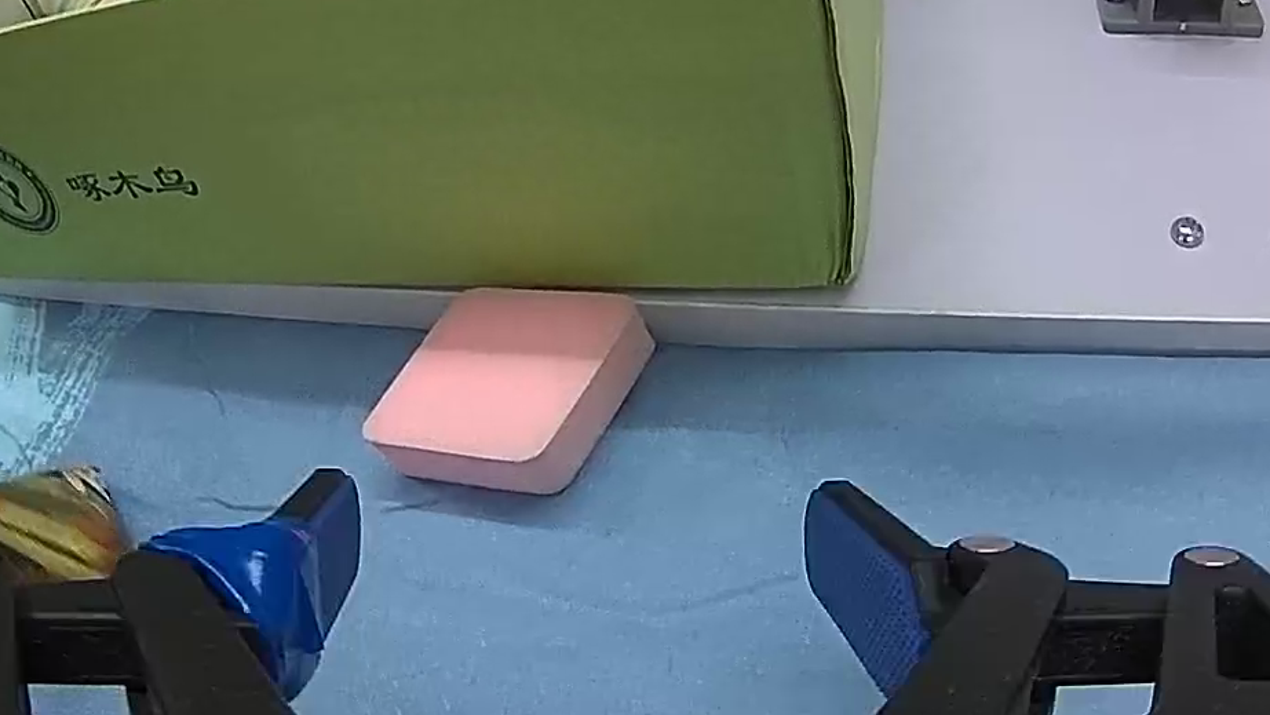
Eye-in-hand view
Given a 4 inches finger opening, is the pink sponge narrow enough? Return a boolean.
Answer: True
To be placed on the pink sponge, does the green cardboard box seen at 396,113 have to go down or up in the frame?
Answer: down
Assuming the camera doesn't move, which way should the green cardboard box seen at 396,113 be pushed sideways so it sits in the horizontal centre of the image?
Answer: right
